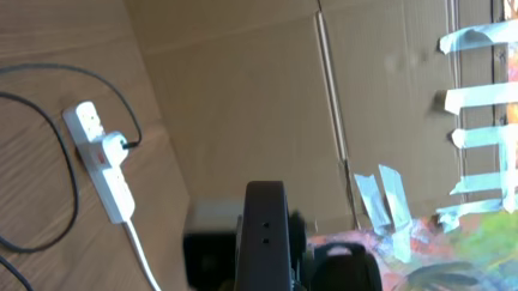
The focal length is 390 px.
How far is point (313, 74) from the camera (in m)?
0.94
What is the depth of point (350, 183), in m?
1.05
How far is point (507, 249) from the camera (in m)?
1.12
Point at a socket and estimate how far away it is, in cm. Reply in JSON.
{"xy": [80, 115], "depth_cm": 59.0}
